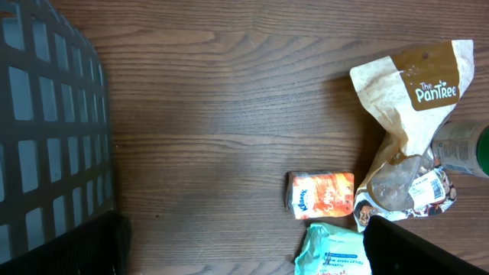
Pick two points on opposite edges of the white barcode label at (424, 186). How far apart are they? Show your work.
True size: about 3.4 cm
Edges: (421, 177), (430, 202)
Apparent size = sqrt((430 - 421)^2 + (202 - 177)^2) = 27 px
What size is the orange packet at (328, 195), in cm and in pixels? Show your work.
True size: about 7.9 cm
Edges: (286, 195), (353, 195)
Apparent size = 353 - 286 = 67 px
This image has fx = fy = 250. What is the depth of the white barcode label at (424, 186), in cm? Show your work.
Depth = focal length * true size / apparent size = 250 * 3.4 / 27 = 31.5 cm
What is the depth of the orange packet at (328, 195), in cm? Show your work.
Depth = focal length * true size / apparent size = 250 * 7.9 / 67 = 29.5 cm
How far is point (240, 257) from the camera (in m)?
0.311
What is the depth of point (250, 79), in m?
0.303
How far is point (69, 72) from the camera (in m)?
0.176
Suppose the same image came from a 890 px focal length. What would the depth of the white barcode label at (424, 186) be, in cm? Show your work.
Depth = focal length * true size / apparent size = 890 * 3.4 / 27 = 112.1 cm
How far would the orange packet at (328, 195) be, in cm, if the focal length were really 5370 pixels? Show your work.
Depth = focal length * true size / apparent size = 5370 * 7.9 / 67 = 633.2 cm
